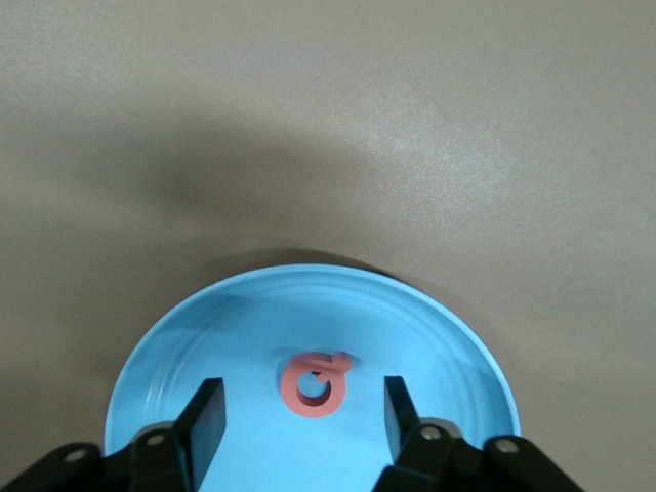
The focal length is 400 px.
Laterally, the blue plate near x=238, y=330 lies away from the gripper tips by 1.3 inches to the left.
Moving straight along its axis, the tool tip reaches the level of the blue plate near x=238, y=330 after 1.2 inches.
